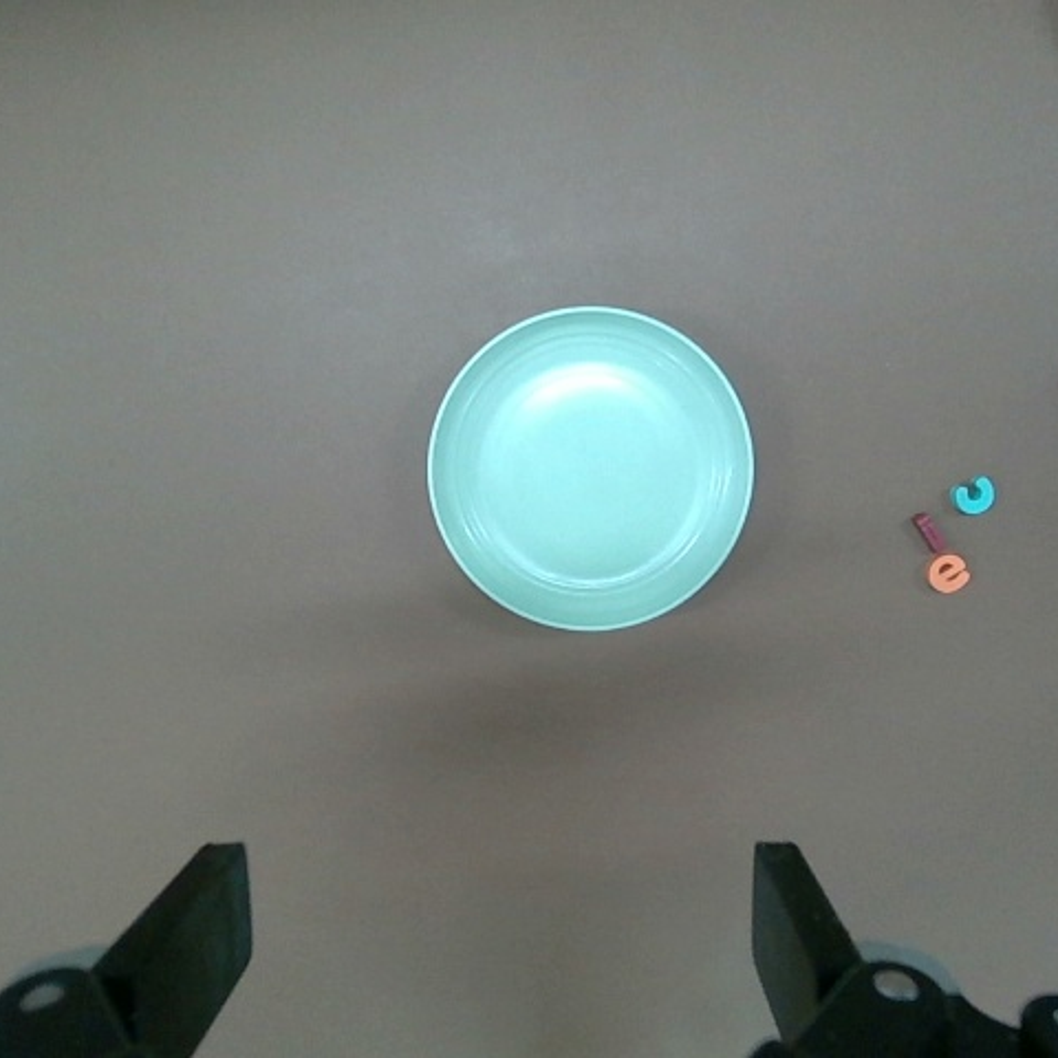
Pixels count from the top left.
- the plate located at (x=591, y=441), width
I need it in cm.
= 19.6
